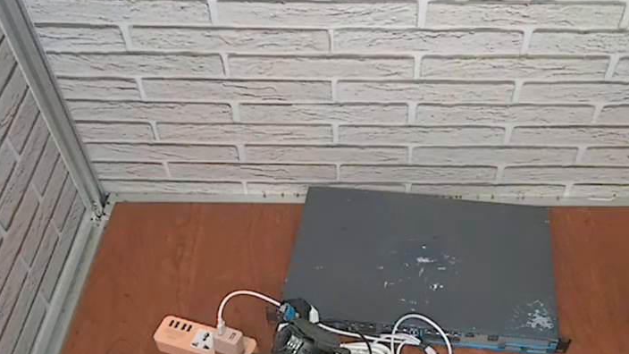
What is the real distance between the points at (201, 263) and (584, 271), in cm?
67.4
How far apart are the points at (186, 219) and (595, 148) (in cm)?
76.5
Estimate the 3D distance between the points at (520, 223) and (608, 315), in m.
0.218
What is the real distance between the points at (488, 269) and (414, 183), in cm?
25.6
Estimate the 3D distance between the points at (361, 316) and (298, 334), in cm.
38.2
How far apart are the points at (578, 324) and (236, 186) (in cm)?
68.0
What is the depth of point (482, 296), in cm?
104.3
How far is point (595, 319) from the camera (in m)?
1.070
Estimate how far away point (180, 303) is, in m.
1.084
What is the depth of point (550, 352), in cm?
102.1
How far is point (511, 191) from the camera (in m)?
1.265
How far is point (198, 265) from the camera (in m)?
1.138
